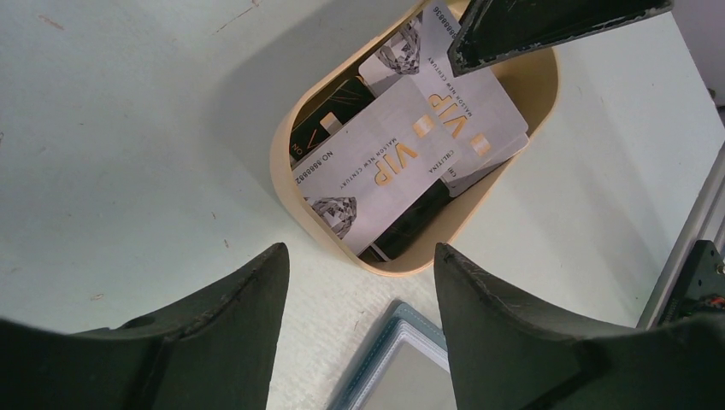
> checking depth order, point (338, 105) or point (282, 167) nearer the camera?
point (282, 167)
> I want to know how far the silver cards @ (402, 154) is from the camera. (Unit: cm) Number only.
18.9
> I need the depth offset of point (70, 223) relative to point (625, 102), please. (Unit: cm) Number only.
-18.2
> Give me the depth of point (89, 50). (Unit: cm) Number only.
15.8
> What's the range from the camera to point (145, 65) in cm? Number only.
16.7
